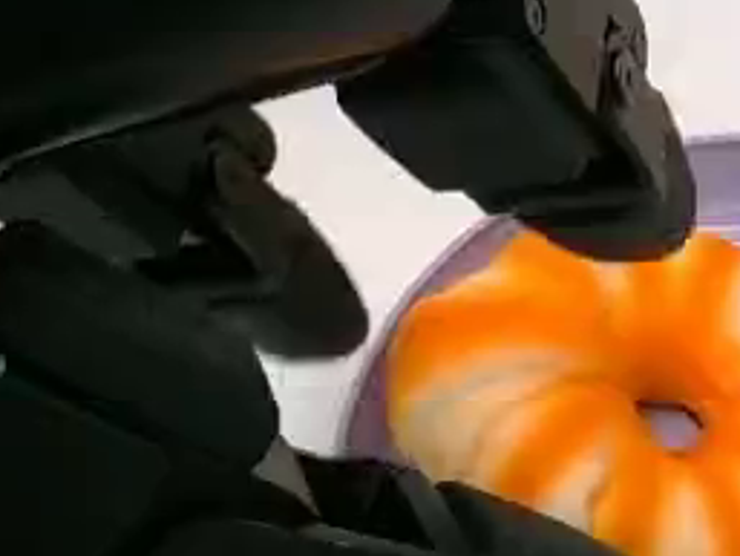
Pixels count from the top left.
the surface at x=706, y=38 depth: 371 millimeters.
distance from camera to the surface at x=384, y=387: 298 millimeters.
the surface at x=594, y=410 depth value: 253 millimeters.
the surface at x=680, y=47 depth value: 371 millimeters.
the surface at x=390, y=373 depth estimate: 273 millimeters.
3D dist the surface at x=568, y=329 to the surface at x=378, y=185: 129 millimeters.
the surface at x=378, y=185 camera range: 374 millimeters.
